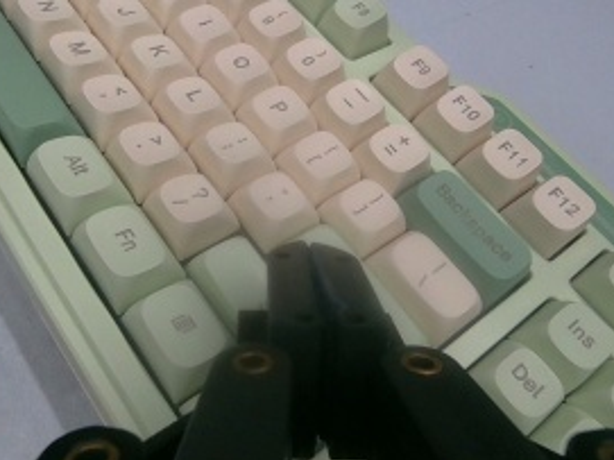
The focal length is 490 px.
Q1. Give an estimate of the overall length of the backslash key. Give it in centimeters. Number only.
A1. 2.6

Q2. How much distance separates the camera from the backslash key? Give it in centimeters. Number only.
A2. 11.8

